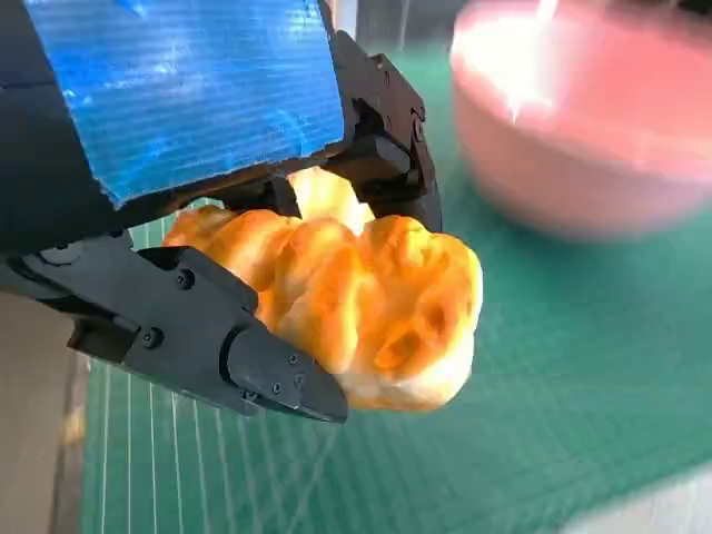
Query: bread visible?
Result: Yes
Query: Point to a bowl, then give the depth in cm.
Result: [579, 134], 20.8 cm
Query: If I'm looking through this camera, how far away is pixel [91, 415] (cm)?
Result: Approx. 19.9 cm
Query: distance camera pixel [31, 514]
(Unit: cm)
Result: Approx. 17.2 cm
